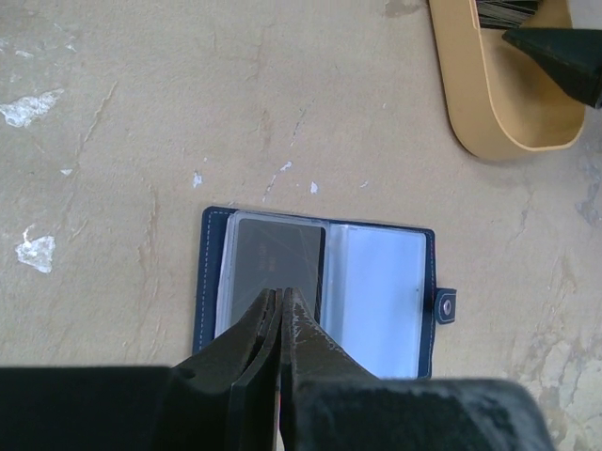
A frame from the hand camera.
What's the distance from my viewpoint to pixel [48, 308], in centimeters?
Approx. 19.3cm
what is the distance from camera to pixel [492, 342] minus the distance to pixel [170, 127]
Give it in centimeters.
Approx. 7.9cm
Is pixel [579, 288] more in the foreground than pixel [298, 258]? (Y/N)
N
Work out how far pixel [106, 195] is from the camera's viewpoint. Give it in centimeters.
Approx. 20.6cm
Depth to pixel [402, 196], please. Give it in centimeters.
Approx. 27.8cm
